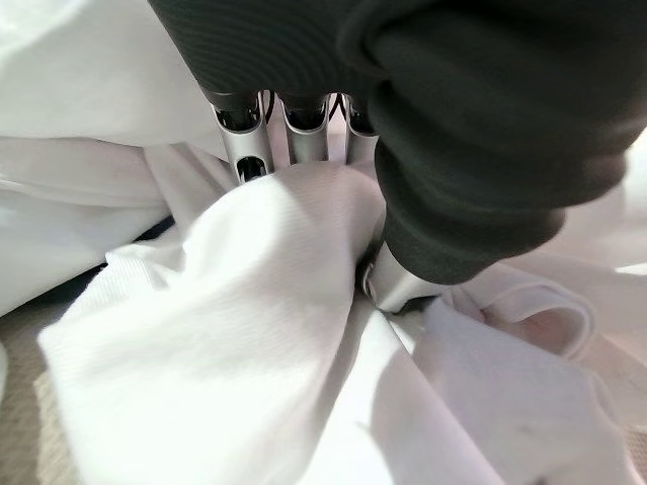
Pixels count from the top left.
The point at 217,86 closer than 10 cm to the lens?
yep

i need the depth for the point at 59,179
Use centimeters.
11.6

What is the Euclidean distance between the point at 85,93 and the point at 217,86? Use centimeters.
6.7

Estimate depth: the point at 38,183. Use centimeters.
11.4

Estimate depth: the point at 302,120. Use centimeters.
9.0

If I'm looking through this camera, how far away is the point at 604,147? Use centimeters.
4.6

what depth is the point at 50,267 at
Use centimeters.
12.3

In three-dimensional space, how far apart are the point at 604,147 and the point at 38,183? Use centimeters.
15.7

